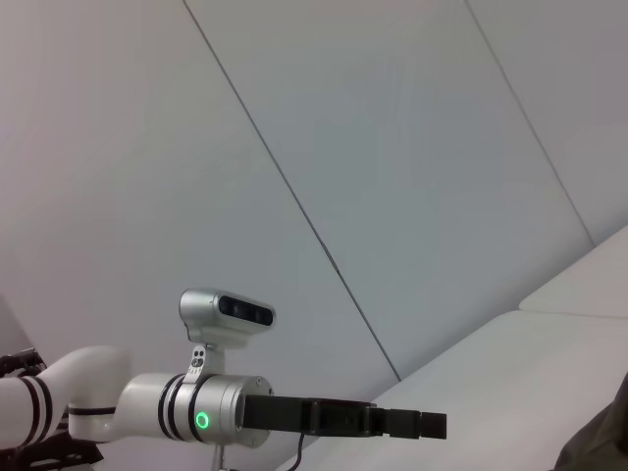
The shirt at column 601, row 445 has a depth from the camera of 0.436 m.
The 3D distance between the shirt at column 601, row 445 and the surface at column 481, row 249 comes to 0.512 m.
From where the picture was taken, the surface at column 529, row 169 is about 0.949 m away.
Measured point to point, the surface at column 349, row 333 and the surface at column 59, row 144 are 0.474 m apart.
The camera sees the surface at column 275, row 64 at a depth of 0.853 m.
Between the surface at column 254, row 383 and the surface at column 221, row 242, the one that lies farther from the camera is the surface at column 221, row 242.
